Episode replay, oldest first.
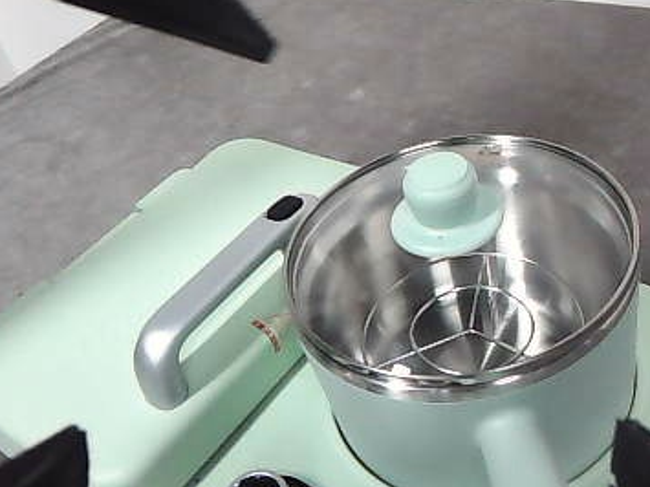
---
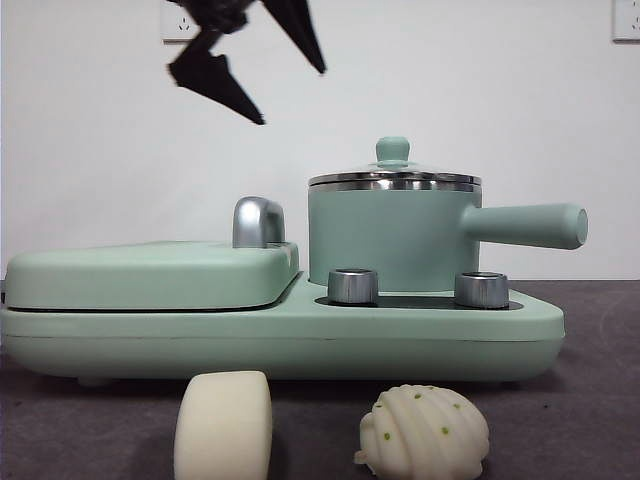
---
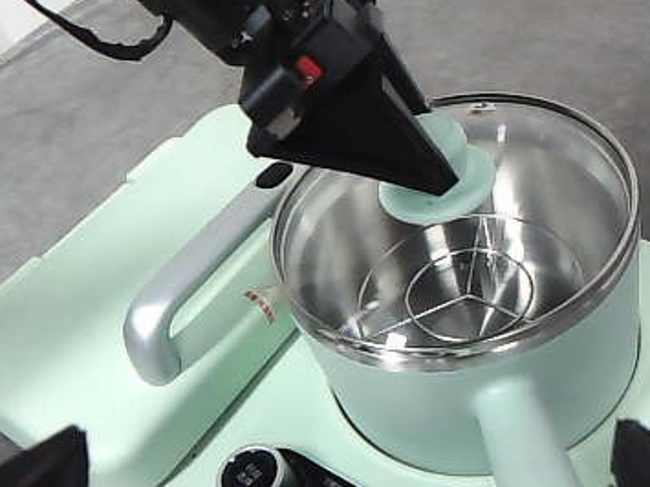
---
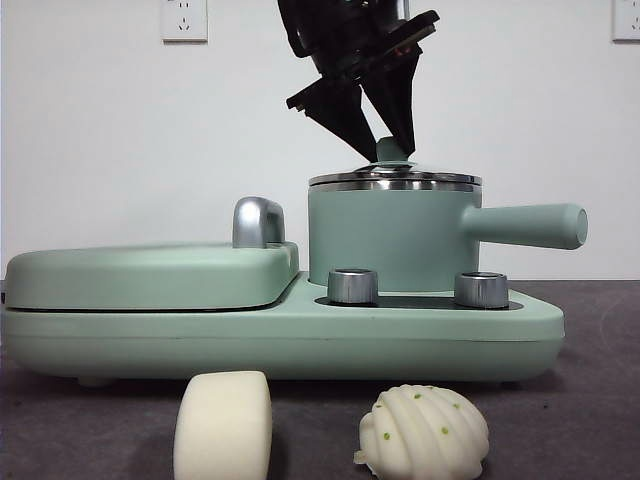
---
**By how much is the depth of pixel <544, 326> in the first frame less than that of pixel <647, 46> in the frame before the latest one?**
27.5 centimetres

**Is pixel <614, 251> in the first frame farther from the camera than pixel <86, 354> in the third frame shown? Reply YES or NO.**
NO

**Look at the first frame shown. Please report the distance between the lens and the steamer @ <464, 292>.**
38.5 centimetres

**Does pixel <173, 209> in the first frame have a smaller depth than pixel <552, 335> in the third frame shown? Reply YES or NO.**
NO

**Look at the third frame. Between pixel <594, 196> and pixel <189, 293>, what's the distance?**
19.2 centimetres

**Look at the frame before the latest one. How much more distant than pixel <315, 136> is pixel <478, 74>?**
35.3 centimetres

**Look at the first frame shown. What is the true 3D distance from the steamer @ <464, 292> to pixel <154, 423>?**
16.4 centimetres

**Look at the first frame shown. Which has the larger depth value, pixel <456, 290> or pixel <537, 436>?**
Pixel <456, 290>

